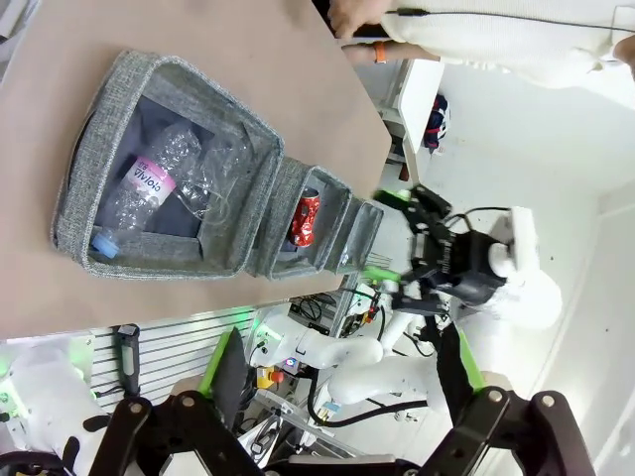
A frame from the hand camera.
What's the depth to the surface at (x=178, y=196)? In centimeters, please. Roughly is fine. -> 46 cm
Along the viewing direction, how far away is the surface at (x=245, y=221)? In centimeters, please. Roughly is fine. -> 53 cm
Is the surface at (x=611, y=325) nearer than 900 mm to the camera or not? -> No
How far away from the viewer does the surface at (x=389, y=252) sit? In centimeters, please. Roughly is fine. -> 385 cm
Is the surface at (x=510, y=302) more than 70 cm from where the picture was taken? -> No
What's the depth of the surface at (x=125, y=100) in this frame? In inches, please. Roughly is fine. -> 11 in
